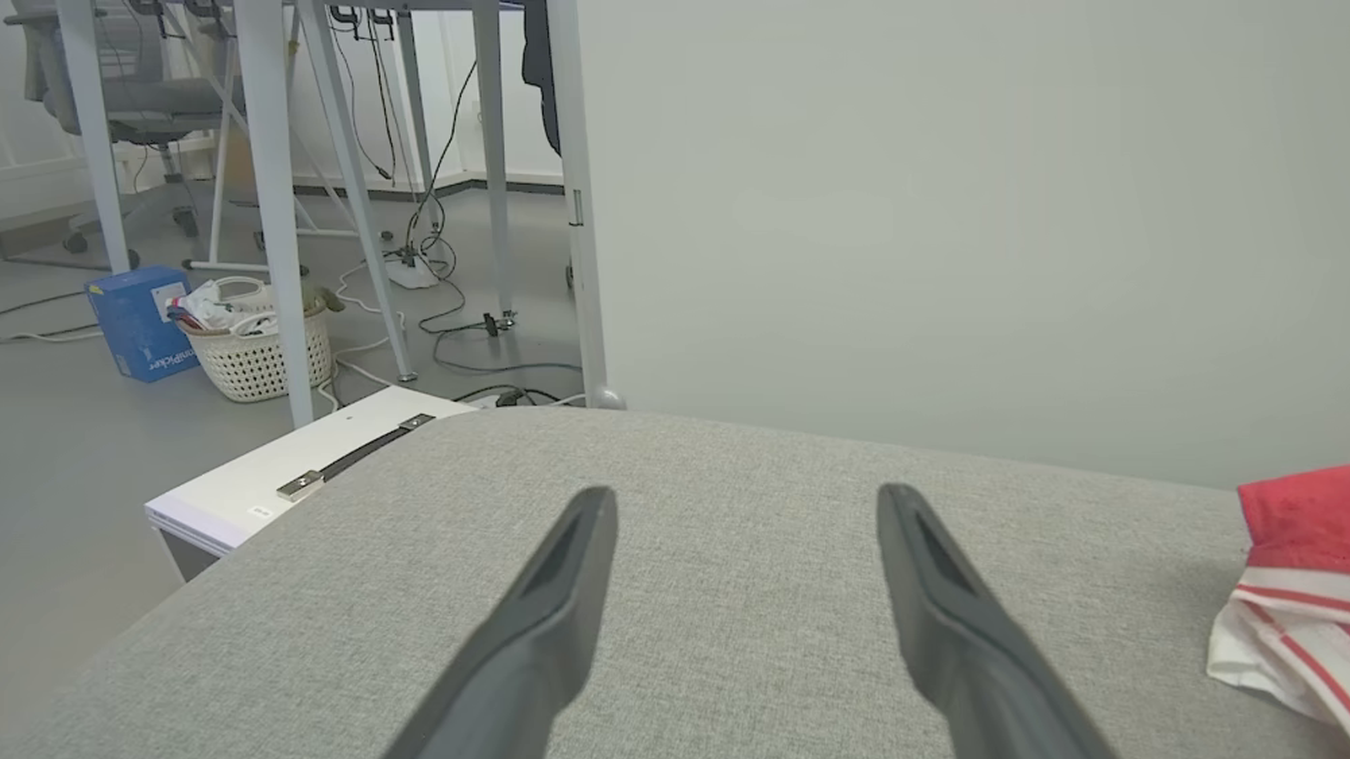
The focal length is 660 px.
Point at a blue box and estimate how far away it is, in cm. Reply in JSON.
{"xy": [130, 294], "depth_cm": 123.2}
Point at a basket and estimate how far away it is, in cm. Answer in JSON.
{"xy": [238, 359], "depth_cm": 119.4}
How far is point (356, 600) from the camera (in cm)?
29.4
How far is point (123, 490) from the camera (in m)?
1.001
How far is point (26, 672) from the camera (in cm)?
70.1
